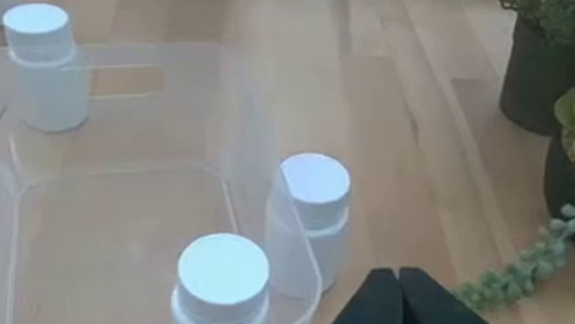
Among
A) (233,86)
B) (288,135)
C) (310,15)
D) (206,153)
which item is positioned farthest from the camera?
(310,15)

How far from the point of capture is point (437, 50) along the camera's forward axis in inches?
21.49

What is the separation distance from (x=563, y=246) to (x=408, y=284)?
0.27 metres

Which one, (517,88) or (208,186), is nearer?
(208,186)

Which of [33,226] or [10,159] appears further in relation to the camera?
[10,159]

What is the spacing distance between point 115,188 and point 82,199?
0.065ft

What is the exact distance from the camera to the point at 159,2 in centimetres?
55.4

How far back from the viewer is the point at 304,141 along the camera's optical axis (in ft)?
1.38

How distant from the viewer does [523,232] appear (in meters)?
0.37

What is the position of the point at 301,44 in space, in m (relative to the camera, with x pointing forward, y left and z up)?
(0.525, -0.013, 0.101)

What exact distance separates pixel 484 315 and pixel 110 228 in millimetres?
215

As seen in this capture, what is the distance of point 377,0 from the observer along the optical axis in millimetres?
611

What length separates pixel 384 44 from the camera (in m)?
0.54

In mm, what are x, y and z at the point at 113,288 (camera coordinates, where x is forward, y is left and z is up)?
(307, 89, -65)

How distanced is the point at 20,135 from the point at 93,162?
2.12 inches

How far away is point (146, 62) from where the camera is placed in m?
0.34

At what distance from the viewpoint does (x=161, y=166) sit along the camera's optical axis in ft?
1.26

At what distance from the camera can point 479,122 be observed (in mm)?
460

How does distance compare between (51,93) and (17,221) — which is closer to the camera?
(17,221)

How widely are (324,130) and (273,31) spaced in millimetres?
144

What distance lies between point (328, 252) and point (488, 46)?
0.35 metres

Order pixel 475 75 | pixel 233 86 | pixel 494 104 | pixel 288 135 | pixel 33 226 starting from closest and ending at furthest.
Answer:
pixel 33 226, pixel 233 86, pixel 288 135, pixel 494 104, pixel 475 75

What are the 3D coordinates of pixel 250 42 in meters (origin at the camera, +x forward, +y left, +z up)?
(0.518, 0.030, 0.100)
